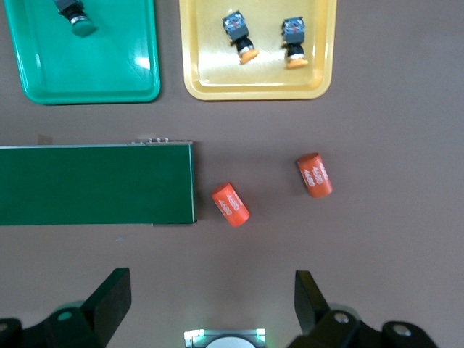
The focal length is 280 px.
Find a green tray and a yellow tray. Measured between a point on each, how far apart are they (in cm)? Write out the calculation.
Green tray: at (94, 73), depth ~ 52.6 cm
Yellow tray: at (257, 83), depth ~ 53.1 cm
Difference across the image ~ 30.8 cm
Depth difference = 53.1 - 52.6 = 0.5 cm
Total distance = sqrt(difference across the image**2 + depth difference**2) = sqrt(30.8**2 + 0.5**2) = 30.8 cm
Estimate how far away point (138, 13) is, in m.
0.499
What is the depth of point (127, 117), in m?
0.548
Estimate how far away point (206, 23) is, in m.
0.503
